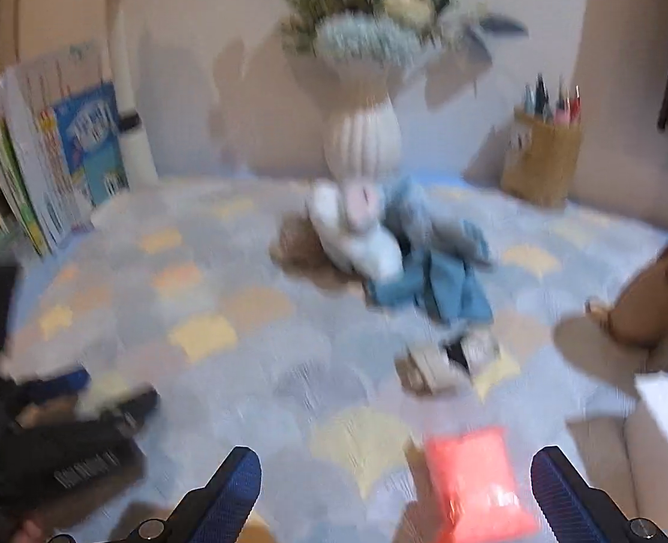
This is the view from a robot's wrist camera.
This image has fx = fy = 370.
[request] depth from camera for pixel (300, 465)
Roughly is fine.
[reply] 7 in
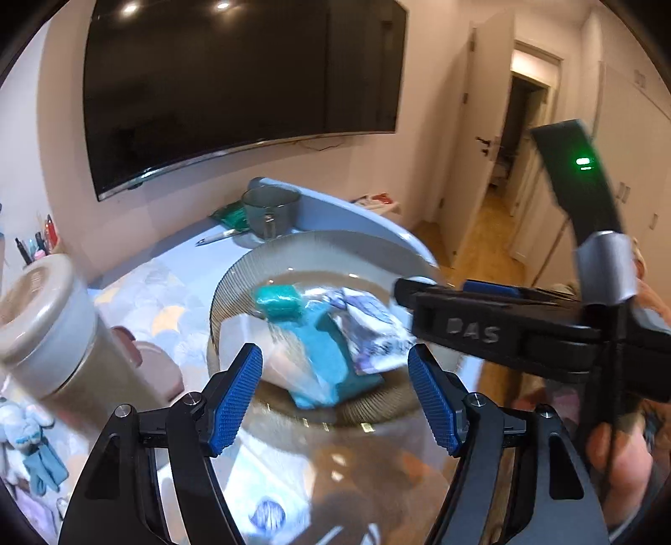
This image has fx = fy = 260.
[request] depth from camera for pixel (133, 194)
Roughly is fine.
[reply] 13 in
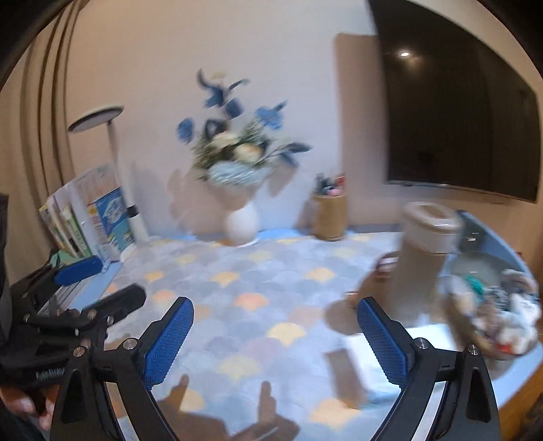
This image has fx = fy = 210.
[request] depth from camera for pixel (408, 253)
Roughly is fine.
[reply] 7 in
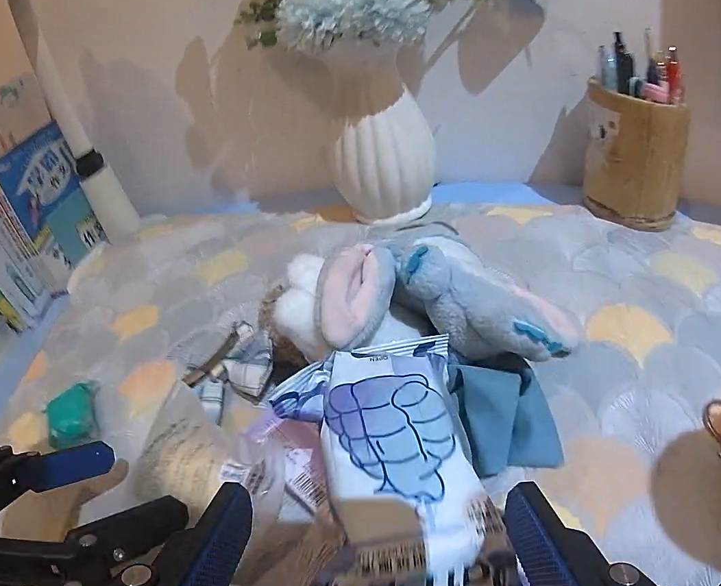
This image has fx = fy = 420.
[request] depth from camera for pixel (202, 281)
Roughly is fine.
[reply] 14 in
